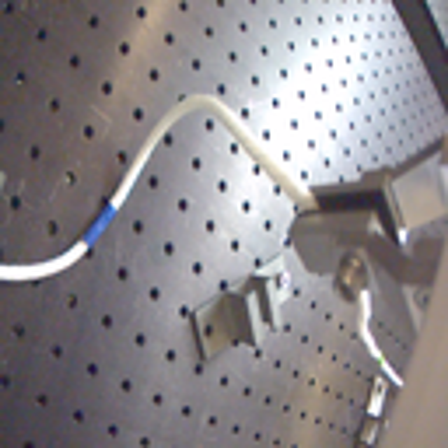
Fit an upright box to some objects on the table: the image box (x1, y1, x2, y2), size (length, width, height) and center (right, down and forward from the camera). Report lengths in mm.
1. metal bracket: [192, 256, 290, 360]; [90, 37, 29]; [23, 48, 267] mm

